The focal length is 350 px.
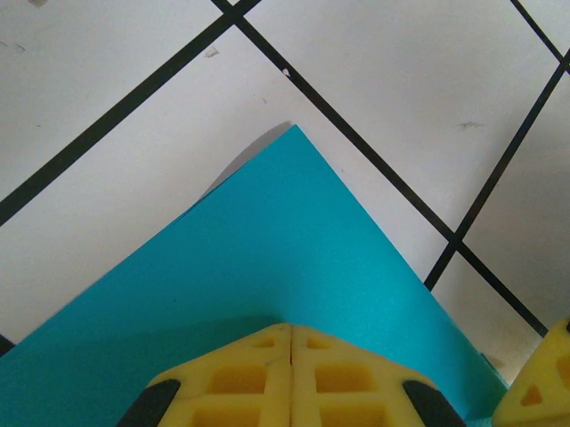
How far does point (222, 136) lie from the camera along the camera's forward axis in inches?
3.80

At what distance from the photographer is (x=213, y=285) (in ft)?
0.294

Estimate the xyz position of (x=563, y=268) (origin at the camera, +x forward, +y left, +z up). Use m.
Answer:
(0.133, -0.107, -0.020)

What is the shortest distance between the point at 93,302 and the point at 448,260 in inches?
4.13

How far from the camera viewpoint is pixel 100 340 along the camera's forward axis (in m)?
0.080

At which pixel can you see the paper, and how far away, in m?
(294, 231), 0.098 m

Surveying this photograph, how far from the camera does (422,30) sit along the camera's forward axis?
0.125 m

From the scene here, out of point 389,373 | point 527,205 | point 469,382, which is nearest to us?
point 389,373

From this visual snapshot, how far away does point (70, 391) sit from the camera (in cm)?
7.8

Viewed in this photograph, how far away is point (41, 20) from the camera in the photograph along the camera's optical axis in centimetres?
8.5

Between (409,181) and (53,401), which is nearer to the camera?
(53,401)

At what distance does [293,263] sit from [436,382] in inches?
2.34

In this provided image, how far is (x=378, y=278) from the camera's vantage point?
0.342ft

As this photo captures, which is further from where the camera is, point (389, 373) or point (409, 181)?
point (409, 181)

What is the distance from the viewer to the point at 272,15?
0.348 feet

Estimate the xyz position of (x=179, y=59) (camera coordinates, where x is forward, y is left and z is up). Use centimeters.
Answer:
(9.5, 2.8, 4.3)

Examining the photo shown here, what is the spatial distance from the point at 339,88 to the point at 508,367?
4.32 inches

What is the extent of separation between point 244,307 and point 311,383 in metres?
0.032
